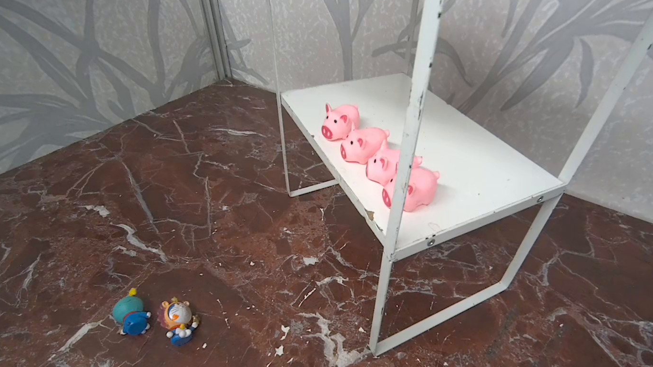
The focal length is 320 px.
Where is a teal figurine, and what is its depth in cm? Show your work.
Position in the image: (130, 314)
Endpoints: (120, 299), (141, 334)
Apparent size = sqrt((141 - 120)^2 + (334 - 299)^2) = 41 px
Physical size: about 4.4 cm
Depth = focal length * physical size / apparent size = 320 * 4.4 / 41 = 34.3 cm
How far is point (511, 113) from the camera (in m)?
0.599
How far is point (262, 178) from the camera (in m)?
0.571
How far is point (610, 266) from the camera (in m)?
0.465
